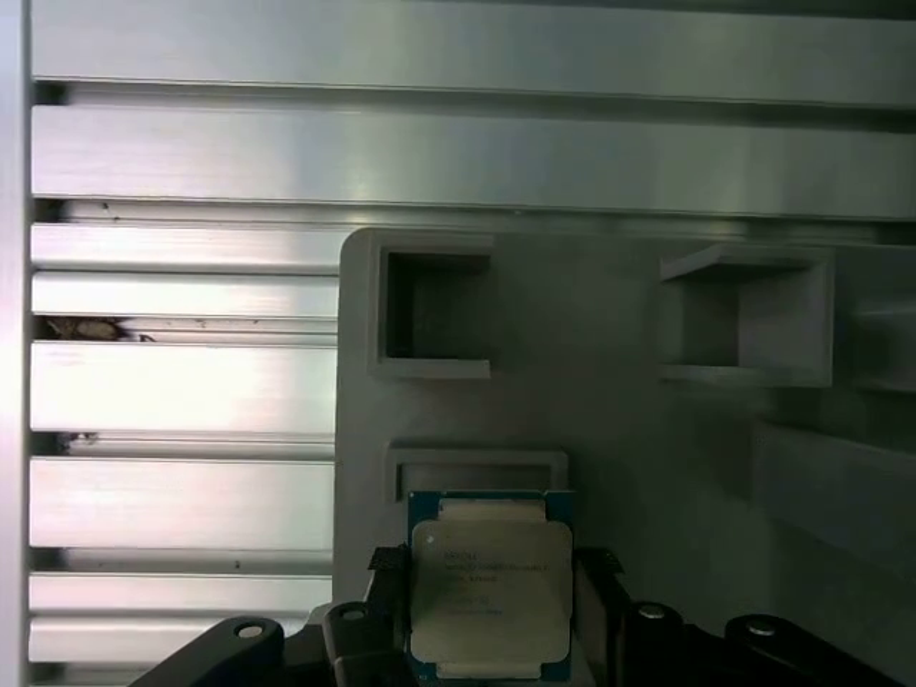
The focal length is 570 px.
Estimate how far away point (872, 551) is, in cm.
14.1
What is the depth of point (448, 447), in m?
0.188
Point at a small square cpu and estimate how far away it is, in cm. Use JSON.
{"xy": [491, 597], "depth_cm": 14.3}
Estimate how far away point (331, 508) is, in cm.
19.4
